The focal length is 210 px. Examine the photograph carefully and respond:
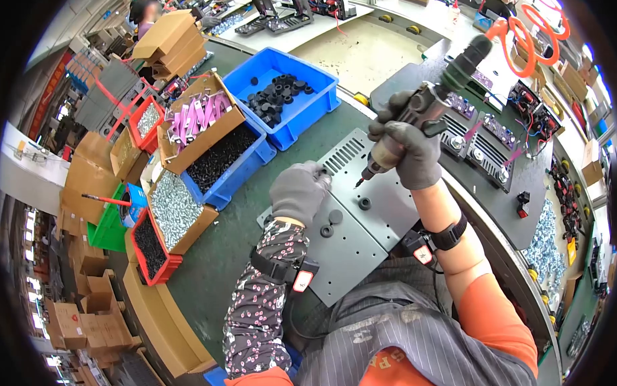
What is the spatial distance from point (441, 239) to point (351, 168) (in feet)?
0.74

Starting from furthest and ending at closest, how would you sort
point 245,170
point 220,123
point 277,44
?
point 277,44 → point 245,170 → point 220,123

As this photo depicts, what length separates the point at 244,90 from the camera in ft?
1.84

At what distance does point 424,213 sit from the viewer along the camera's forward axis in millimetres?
260

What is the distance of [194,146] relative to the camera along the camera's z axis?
383 millimetres

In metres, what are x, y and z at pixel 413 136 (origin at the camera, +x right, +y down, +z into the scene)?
(0.109, -0.059, 0.188)

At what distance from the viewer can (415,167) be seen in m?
0.22

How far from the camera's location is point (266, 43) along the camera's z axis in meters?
0.67

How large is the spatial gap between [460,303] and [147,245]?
2.412 feet

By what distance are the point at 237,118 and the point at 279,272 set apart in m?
0.32

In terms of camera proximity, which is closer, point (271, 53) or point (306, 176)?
point (306, 176)

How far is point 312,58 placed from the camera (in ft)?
2.26

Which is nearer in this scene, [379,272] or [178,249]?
[178,249]

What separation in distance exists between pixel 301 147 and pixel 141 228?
519 mm

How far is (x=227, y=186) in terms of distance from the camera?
420 millimetres

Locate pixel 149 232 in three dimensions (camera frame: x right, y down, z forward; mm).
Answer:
(-457, 109, 452)

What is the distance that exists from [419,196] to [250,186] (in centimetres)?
35.3

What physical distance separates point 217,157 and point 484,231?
26.62 inches

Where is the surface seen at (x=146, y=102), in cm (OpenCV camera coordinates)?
(-61.2, -35.0, 53.8)

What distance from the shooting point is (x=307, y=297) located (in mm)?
366

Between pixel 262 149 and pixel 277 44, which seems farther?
pixel 277 44

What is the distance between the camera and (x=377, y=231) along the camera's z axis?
1.188 ft

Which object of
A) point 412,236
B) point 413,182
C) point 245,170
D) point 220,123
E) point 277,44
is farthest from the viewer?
point 277,44
